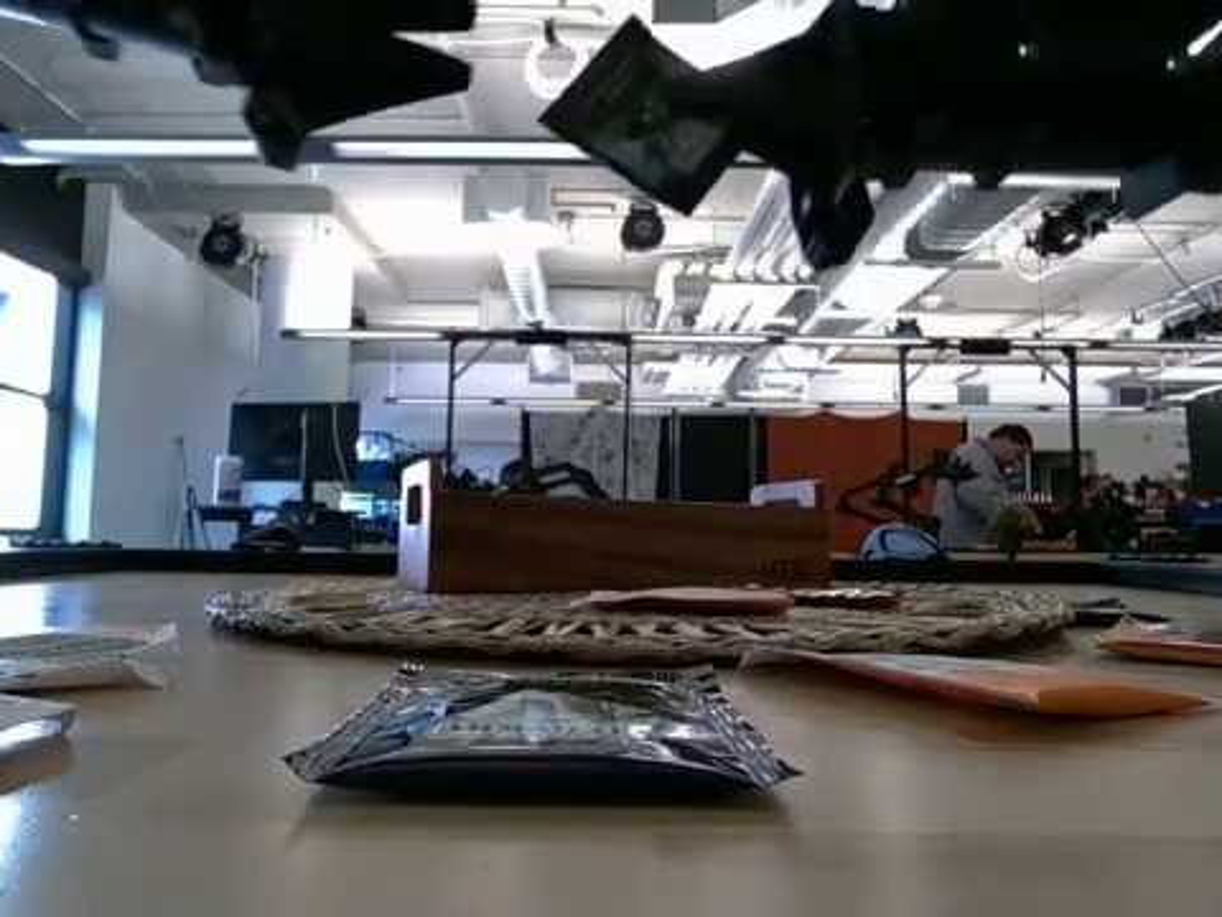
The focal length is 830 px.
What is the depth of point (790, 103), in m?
0.327
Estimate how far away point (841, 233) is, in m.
0.393
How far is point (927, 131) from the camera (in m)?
0.328
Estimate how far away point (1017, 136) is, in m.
0.332
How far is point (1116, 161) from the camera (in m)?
0.350
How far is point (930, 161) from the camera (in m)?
0.347
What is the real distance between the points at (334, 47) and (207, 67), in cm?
5.2
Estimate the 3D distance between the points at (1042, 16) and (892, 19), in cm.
11.2
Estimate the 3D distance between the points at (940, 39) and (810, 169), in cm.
7.9
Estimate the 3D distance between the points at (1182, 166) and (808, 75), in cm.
15.4
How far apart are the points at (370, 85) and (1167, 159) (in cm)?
32.9
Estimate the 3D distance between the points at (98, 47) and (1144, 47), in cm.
40.9
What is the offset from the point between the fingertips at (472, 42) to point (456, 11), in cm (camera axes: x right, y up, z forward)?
-0.2, -0.1, -2.5
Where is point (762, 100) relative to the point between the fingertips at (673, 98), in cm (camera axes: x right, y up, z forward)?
3.4, -0.8, -1.6
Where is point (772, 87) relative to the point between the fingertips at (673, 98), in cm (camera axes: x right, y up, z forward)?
3.8, -0.2, -1.4
